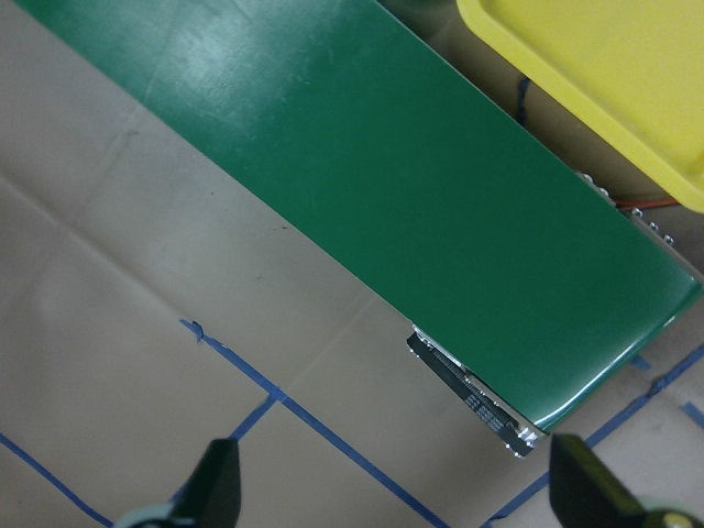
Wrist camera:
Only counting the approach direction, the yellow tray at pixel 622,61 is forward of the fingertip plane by 22.7 cm.
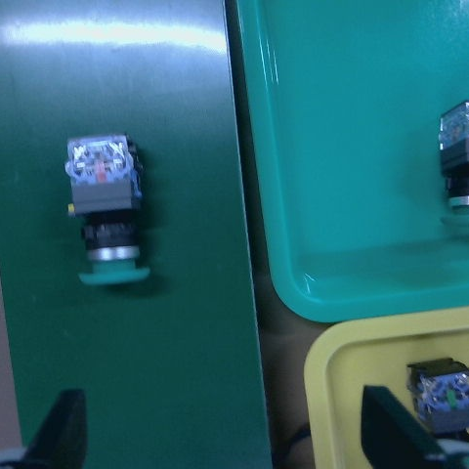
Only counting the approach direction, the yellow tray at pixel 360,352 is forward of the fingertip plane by 16.2 cm.
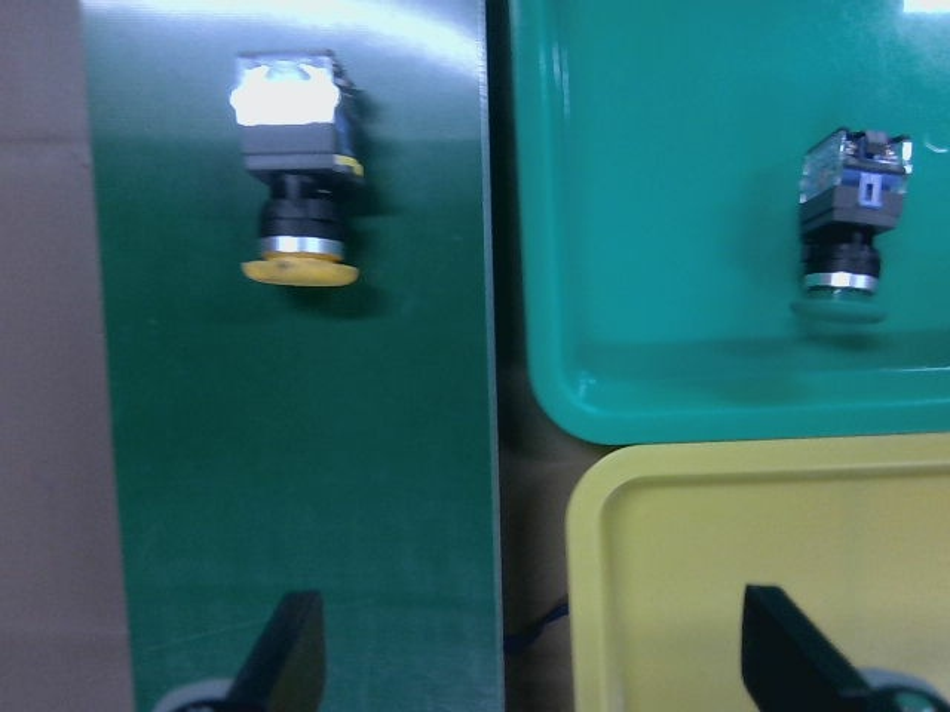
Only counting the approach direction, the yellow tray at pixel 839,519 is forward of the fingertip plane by 16.3 cm.
